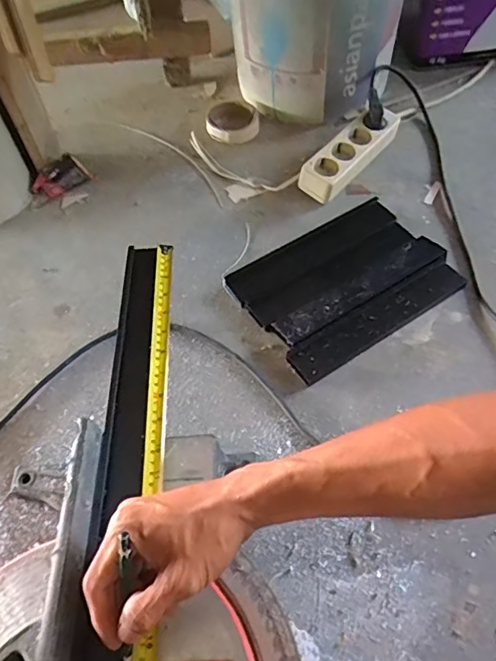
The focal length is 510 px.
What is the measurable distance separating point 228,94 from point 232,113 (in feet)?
0.343

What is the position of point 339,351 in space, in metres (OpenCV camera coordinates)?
(0.109, 0.025, 0.606)

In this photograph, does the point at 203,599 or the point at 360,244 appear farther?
the point at 360,244

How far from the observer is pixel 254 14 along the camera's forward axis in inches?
29.99

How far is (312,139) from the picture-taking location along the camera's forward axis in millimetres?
841

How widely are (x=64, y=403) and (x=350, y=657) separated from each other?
0.393 metres

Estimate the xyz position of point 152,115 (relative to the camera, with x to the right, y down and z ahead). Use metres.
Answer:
(-0.172, -0.387, 0.918)

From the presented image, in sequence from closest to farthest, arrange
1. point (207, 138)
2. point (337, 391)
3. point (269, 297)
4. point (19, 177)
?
point (337, 391), point (269, 297), point (19, 177), point (207, 138)

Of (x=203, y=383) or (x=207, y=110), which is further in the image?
(x=207, y=110)

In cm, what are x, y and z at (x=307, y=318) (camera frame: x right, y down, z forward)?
(7.3, -1.4, 62.7)

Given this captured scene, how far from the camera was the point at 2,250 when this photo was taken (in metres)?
0.747

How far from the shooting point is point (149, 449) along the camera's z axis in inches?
18.35

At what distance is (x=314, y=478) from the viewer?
0.353 meters

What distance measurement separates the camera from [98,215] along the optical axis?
0.778 metres

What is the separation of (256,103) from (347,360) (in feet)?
1.705

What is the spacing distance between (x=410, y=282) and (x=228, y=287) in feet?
0.763

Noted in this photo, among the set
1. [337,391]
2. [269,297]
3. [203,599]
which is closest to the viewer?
[203,599]

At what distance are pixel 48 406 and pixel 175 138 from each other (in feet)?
1.673

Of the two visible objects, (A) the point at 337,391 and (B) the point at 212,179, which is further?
(B) the point at 212,179

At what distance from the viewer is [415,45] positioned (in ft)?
2.999

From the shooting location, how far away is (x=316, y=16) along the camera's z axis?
0.733 metres

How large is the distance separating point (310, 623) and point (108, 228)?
577 mm

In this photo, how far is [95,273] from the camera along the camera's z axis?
0.717 m
